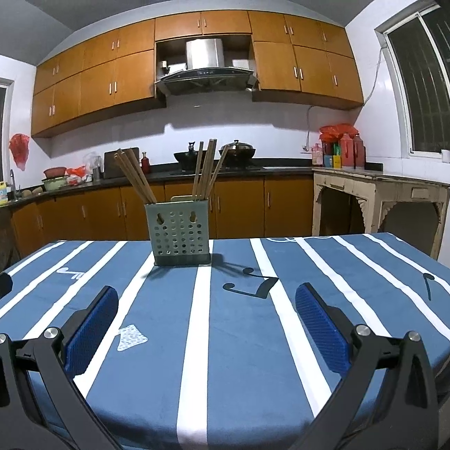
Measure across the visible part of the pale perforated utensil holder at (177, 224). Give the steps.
Real span ≈ 12.9 cm
Edges: (148, 232), (208, 229)
Span in pixels = √((208 − 148)² + (232 − 229)²) = 60 px
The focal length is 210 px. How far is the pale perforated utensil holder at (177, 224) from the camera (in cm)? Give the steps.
Distance from the camera = focal length × real span ÷ span in pixels = 210 × 12.9 ÷ 60 = 45.1 cm
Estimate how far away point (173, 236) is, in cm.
45.6
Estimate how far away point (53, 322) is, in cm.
26.2
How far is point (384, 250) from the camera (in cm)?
43.9
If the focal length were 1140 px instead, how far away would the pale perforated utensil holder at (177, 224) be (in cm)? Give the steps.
Distance from the camera = focal length × real span ÷ span in pixels = 1140 × 12.9 ÷ 60 = 245.1 cm
